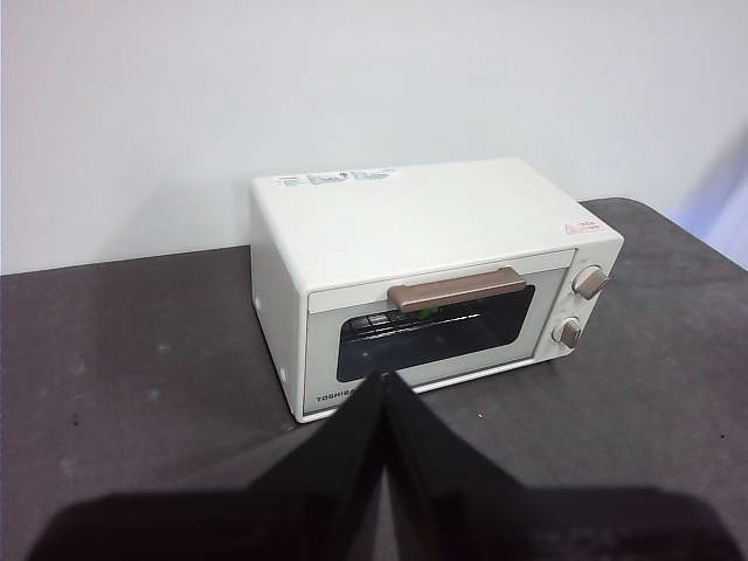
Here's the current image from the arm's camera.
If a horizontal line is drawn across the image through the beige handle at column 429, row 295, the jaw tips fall below it.
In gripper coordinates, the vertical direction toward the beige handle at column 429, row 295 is down.
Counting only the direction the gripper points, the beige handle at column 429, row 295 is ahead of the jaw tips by 0.333 meters.
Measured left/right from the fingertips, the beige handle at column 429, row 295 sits 0.040 meters right.
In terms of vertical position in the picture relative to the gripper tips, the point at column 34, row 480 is further down.
